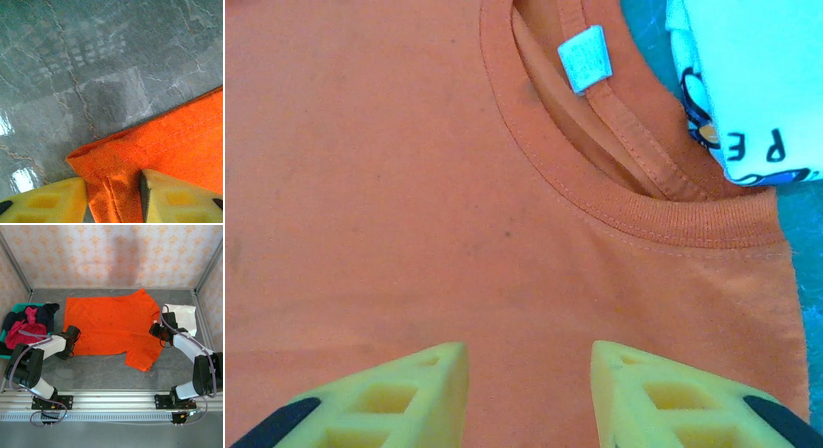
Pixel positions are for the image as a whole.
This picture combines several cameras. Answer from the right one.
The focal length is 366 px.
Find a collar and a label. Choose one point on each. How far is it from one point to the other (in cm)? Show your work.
Collar: pixel (636, 219), depth ~ 15.8 cm
Label: pixel (585, 59), depth ~ 16.4 cm
Gap across the image ~ 7.5 cm
Depth gap = 16.4 - 15.8 = 0.6 cm
Straight-line distance = sqrt(gap across the image**2 + depth gap**2) = sqrt(7.5**2 + 0.6**2) = 7.5 cm
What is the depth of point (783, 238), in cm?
13.7
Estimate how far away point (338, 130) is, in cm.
23.2
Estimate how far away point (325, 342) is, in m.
0.224
